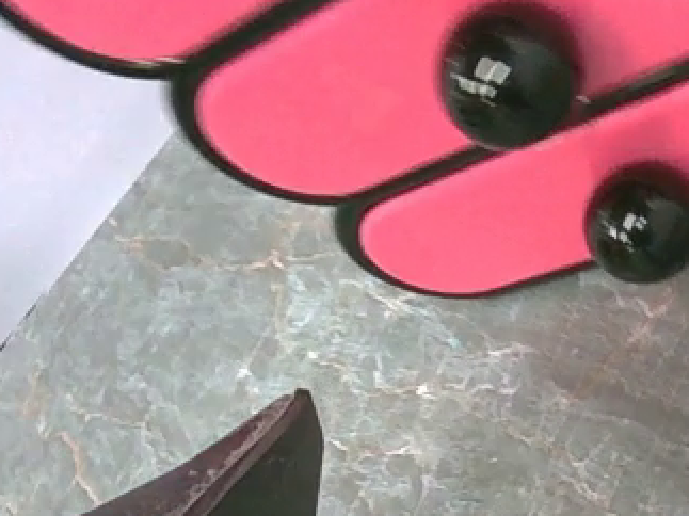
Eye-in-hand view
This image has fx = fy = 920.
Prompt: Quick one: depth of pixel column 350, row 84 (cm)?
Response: 21.0 centimetres

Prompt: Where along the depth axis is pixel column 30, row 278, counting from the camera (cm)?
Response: 63.6 centimetres

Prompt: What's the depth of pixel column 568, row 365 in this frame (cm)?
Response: 26.0 centimetres

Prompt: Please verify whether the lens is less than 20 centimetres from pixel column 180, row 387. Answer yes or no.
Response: no

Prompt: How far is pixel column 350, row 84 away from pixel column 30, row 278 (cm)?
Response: 47.3 centimetres

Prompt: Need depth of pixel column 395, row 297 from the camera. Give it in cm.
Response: 33.2 centimetres

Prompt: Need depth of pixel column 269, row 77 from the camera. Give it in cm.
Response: 21.3 centimetres

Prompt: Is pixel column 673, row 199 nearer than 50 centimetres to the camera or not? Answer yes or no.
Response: yes

